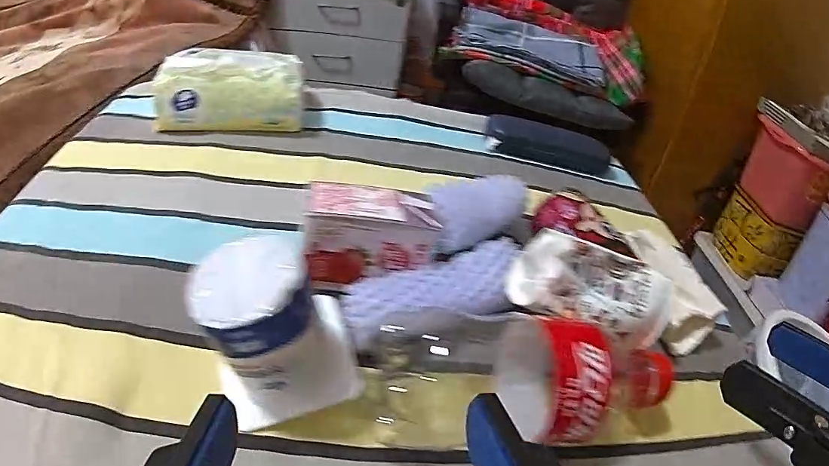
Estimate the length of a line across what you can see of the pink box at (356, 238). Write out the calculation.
Actual span ~ 6.9 cm
Endpoints: (303, 234), (435, 246)
Span in the image = sqrt((435 - 303)**2 + (246 - 234)**2) = 133 px
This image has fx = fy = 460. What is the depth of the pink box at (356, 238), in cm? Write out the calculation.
Depth = focal length * actual span / span in the image = 460 * 6.9 / 133 = 23.9 cm
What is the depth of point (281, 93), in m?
0.367
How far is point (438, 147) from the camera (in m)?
0.414
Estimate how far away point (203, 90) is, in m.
0.352
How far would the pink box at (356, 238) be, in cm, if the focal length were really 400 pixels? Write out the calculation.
Depth = focal length * actual span / span in the image = 400 * 6.9 / 133 = 20.8 cm
